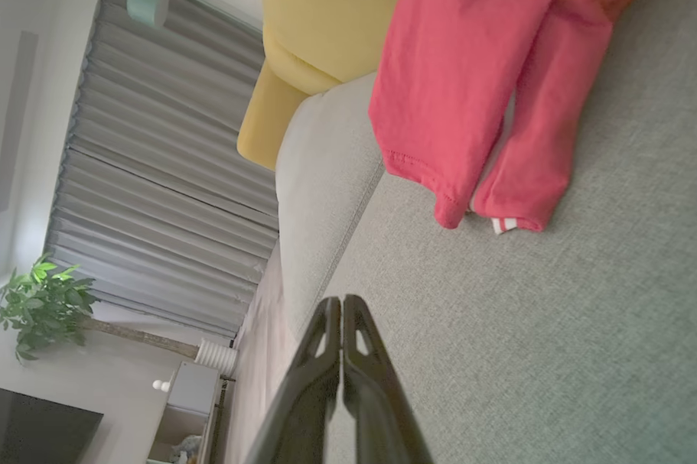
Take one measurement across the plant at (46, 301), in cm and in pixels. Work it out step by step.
Real size ≈ 78.5 cm
Opposite edges: (29, 359), (58, 266)
Size in pixels = sqrt((58 - 29)^2 + (359 - 266)^2) = 97 px
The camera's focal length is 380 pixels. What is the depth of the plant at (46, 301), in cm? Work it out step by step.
Depth = focal length * real size / size in pixels = 380 * 78.5 / 97 = 307.5 cm
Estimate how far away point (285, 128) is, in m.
2.705
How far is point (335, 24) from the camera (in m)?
0.753
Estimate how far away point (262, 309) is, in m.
3.254
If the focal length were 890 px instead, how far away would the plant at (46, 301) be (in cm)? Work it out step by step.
Depth = focal length * real size / size in pixels = 890 * 78.5 / 97 = 720.3 cm
